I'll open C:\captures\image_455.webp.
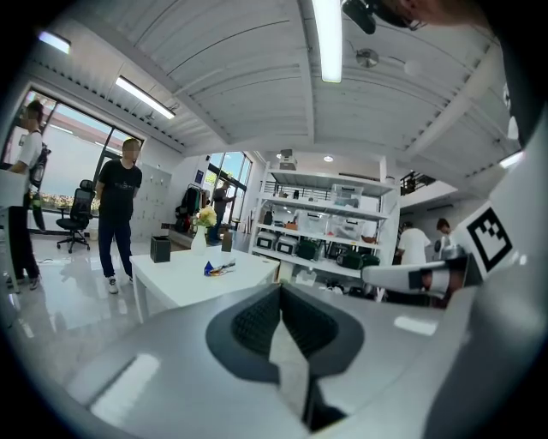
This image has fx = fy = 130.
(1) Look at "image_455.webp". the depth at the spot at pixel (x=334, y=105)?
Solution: about 1.44m
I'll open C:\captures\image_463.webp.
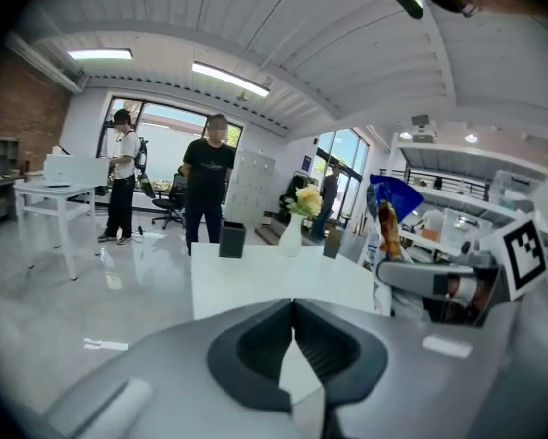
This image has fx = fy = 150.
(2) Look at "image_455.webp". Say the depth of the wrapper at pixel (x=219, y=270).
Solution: about 0.59m
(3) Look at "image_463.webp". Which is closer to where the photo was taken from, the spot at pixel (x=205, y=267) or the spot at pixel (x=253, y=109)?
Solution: the spot at pixel (x=205, y=267)
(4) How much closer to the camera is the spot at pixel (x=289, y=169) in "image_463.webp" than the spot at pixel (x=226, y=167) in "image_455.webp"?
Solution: 1.29m
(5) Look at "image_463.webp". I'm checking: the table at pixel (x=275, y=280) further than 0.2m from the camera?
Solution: yes
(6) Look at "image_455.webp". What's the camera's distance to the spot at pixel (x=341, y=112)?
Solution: about 1.52m
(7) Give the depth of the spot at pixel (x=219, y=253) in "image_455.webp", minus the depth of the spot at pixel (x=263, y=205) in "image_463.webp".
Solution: -2.87m
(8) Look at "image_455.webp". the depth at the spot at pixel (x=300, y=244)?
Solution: about 1.77m
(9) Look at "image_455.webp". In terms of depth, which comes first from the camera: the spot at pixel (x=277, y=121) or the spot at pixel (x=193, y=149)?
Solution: the spot at pixel (x=277, y=121)
